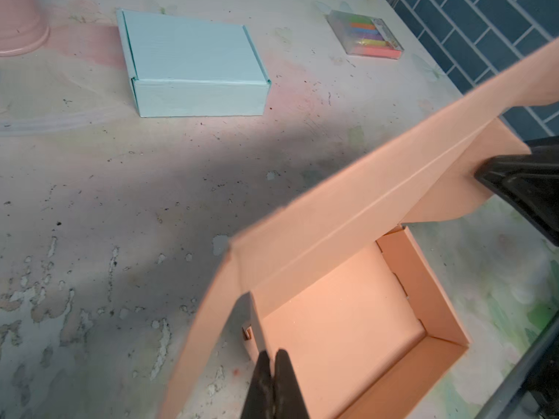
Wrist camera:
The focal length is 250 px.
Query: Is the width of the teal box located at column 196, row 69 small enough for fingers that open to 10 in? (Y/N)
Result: Y.
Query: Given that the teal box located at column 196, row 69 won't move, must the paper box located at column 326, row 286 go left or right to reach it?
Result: Left.
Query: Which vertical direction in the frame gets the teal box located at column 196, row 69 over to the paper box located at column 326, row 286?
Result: Down.
